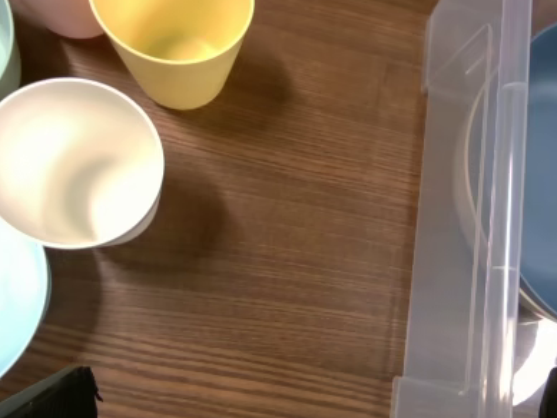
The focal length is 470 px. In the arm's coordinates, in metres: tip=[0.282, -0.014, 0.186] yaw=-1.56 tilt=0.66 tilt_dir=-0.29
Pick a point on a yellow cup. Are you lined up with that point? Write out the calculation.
Yellow cup: pixel (172, 10)
Where the gripper would land, going straight down: (245, 333)
Gap right in the image ≈ -0.053 m
Gap up in the image ≈ 0.193 m
Image right, in the arm's axes = (cos(yaw), sin(yaw)) = (cos(-1.56), sin(-1.56)) = (0.011, -1.000)
Image up, in the arm's axes = (-sin(yaw), cos(yaw)) = (1.000, 0.011)
Move = gap right × image right + gap up × image up = -0.053 × (0.011, -1.000) + 0.193 × (1.000, 0.011) = (0.192, 0.055) m
Goal = tip + move = (0.282, -0.014) + (0.192, 0.055) = (0.474, 0.041) m
Length of the move = √(0.192² + 0.055²) = 0.200 m
Lined up (within 0.02 m)? 0.200 ≥ 0.02, so no
